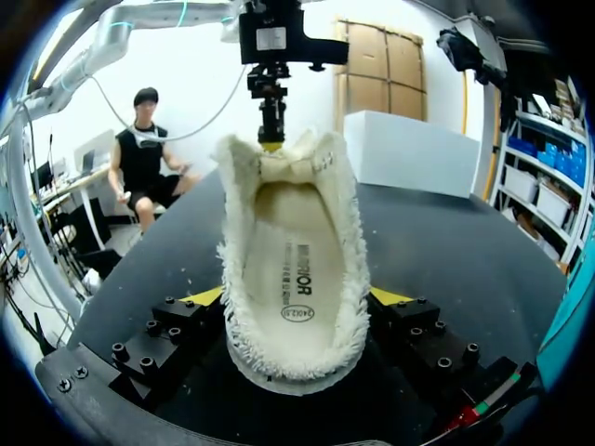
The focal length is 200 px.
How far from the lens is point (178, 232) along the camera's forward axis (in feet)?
0.673

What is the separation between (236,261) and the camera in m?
0.090

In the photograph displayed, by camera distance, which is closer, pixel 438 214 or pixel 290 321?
pixel 290 321

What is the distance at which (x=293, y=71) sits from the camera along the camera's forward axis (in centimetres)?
120.3

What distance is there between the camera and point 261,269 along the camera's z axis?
125mm

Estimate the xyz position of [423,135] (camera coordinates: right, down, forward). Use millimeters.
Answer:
(244, -165, 298)

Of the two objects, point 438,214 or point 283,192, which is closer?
point 283,192

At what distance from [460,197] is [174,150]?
2.006 metres

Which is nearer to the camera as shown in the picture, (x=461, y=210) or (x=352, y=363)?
(x=352, y=363)

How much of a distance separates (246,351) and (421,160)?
410 millimetres

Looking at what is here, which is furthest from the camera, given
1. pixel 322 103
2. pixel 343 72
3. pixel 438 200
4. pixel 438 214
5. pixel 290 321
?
pixel 322 103

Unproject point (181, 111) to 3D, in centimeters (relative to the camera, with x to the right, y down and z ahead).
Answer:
(-101.2, -96.3, 131.7)

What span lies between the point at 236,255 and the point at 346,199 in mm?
62

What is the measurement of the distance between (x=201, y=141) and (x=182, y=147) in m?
0.207

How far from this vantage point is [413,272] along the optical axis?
0.150 meters

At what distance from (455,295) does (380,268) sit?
76mm

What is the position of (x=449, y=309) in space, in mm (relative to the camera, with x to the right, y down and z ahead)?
(118, 69, 107)

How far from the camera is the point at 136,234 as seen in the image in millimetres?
1461

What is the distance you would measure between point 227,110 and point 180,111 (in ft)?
1.499

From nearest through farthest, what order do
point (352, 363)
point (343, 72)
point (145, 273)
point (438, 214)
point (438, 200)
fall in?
point (352, 363) → point (145, 273) → point (438, 214) → point (438, 200) → point (343, 72)

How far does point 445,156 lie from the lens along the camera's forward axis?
0.307 metres

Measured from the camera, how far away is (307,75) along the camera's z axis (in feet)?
4.009

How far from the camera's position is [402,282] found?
0.142 m
